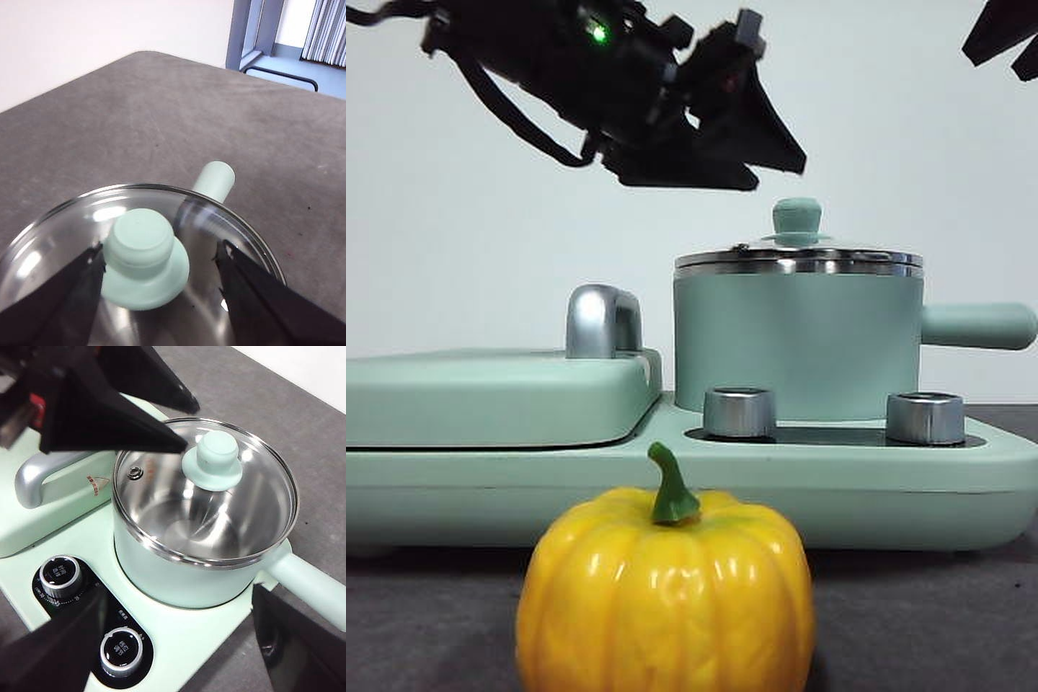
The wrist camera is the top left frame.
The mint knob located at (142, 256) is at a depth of 15 cm.
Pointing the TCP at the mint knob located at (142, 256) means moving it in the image down.
